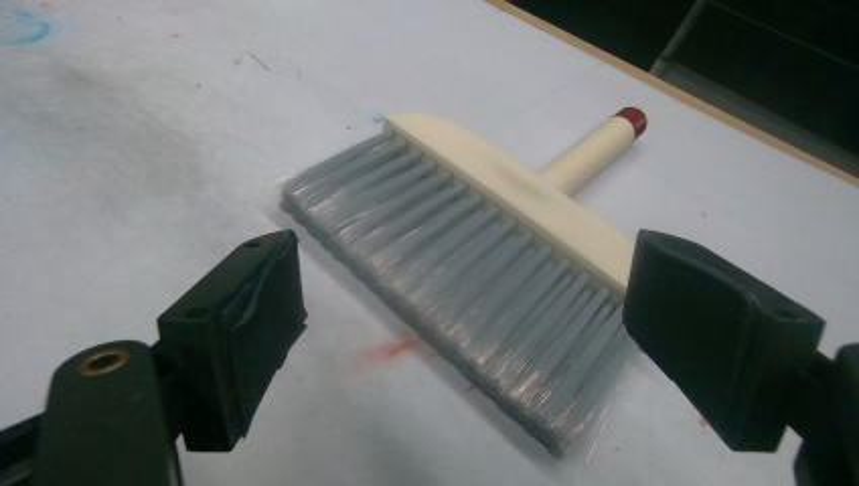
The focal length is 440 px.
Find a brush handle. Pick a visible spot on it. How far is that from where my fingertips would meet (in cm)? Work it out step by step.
Where the fingertips would meet: pixel (463, 268), depth: about 11.2 cm
Brush handle: pixel (610, 138), depth: about 28.0 cm
Forward = object depth - fingertip depth = 28.0 - 11.2 = 16.8 cm
Right of the fingertips: about 10.7 cm
Down from the fingertips: about -7.3 cm
Total distance = sqrt(forward^2 + right^2 + down^2) = sqrt(16.8^2 + 10.7^2 + (-7.3)^2) = 21.2 cm
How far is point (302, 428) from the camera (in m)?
0.134
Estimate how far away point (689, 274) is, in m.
0.080
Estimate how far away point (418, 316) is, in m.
0.166
